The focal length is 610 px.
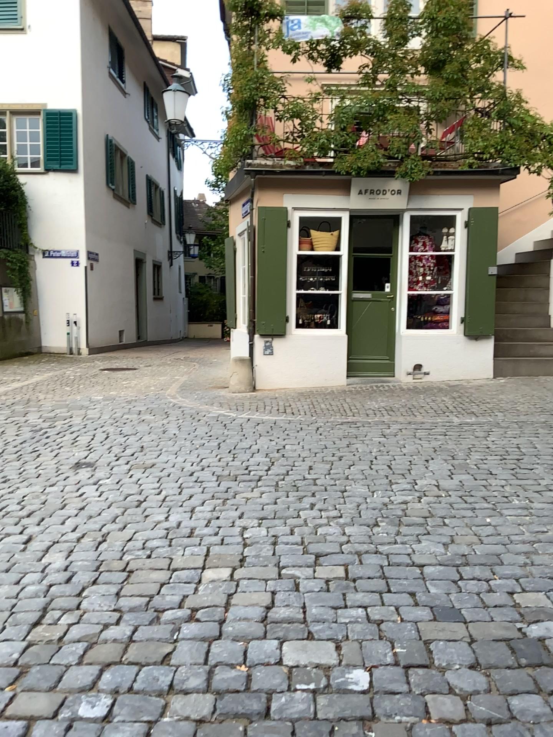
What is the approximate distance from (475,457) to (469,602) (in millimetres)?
2285

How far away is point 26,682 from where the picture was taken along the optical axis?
216cm

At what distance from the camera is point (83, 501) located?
13.1ft

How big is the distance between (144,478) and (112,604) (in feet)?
5.94

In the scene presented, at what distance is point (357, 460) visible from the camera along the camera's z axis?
4.79 m

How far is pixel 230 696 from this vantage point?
205cm

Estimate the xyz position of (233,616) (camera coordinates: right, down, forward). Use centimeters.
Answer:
(-18, 104, 255)

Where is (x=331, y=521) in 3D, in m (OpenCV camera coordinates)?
(0.31, 0.90, 3.56)

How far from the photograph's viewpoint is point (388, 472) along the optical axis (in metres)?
4.48

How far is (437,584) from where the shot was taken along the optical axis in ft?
9.15

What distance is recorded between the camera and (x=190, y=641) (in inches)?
93.8

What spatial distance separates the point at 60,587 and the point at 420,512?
2.04 metres

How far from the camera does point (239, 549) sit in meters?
3.19

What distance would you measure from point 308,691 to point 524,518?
1.98 metres

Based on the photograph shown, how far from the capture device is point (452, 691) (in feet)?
6.77

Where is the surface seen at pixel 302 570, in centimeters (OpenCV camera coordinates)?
(12, 98, 294)
